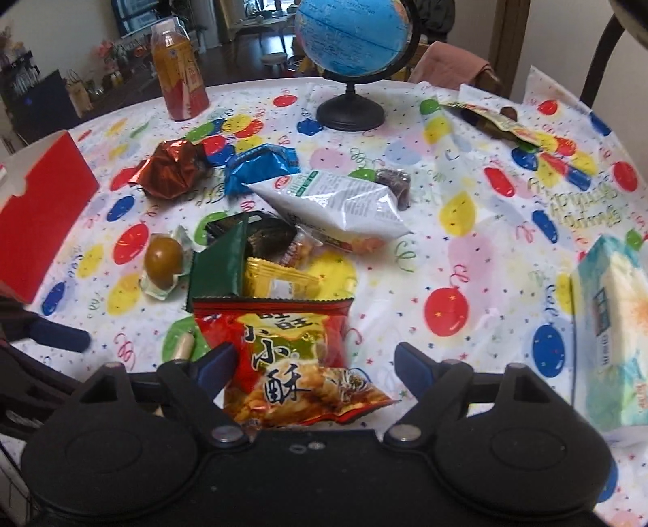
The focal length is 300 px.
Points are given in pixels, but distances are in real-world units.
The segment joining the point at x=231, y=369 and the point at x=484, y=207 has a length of 0.250 m.
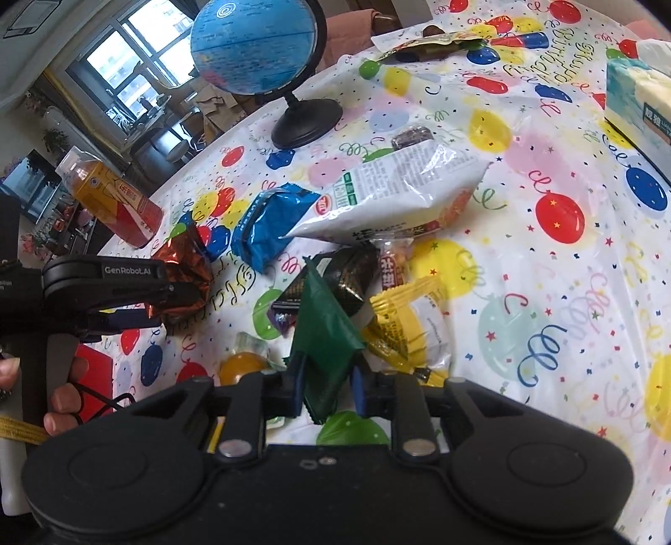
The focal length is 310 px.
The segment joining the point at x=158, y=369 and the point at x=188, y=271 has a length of 0.109 m.
